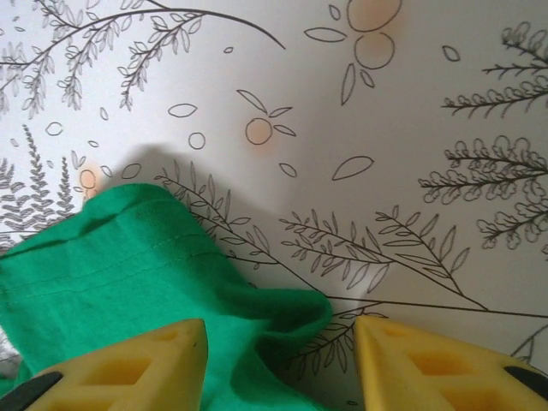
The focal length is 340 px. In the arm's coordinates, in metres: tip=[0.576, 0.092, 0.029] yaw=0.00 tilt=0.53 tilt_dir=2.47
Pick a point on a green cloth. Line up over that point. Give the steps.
Green cloth: pixel (130, 267)
Where the gripper would land: (285, 327)
Offset right in the picture ≈ -0.054 m
Offset up in the picture ≈ 0.013 m
Picture right, in the arm's axes = (cos(yaw), sin(yaw)) = (cos(0.00), sin(0.00)) = (1.000, 0.000)
Picture up, in the arm's axes = (-sin(yaw), cos(yaw)) = (0.000, 1.000)
Move = offset right × picture right + offset up × picture up = -0.054 × (1.000, 0.000) + 0.013 × (0.000, 1.000) = (-0.054, 0.013) m
Target = tip + move = (0.576, 0.092) + (-0.054, 0.013) = (0.522, 0.105) m
Distance to move = √((-0.054)² + 0.013²) = 0.056 m
Lined up before moving (within 0.02 m)? 0.056 ≥ 0.02, so no
